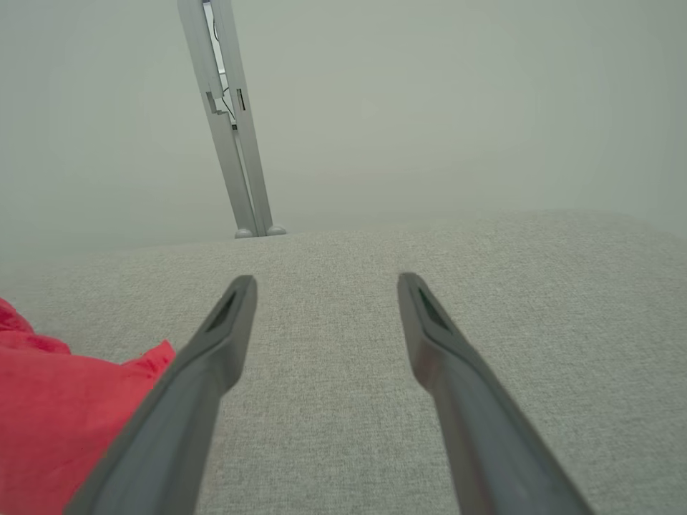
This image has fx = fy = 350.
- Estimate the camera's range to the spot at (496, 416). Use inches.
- 2.6in
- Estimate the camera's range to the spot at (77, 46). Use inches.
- 20.8in
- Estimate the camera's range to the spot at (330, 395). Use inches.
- 8.5in
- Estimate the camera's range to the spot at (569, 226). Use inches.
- 15.3in
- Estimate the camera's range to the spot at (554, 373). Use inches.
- 8.9in
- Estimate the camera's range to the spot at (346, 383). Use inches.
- 8.8in
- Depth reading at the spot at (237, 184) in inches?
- 26.3in
